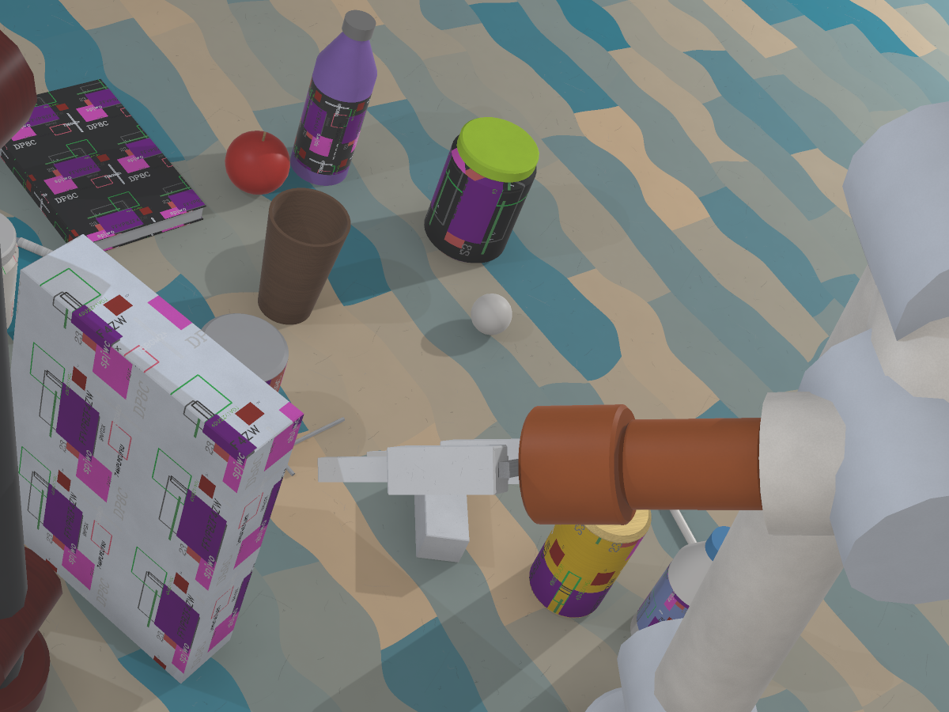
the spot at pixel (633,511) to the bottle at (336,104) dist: 0.76 m
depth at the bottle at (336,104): 1.43 m
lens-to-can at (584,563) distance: 1.19 m
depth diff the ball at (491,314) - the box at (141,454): 0.43 m
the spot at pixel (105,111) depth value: 1.46 m
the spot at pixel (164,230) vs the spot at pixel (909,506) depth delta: 0.74 m
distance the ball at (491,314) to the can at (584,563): 0.31 m
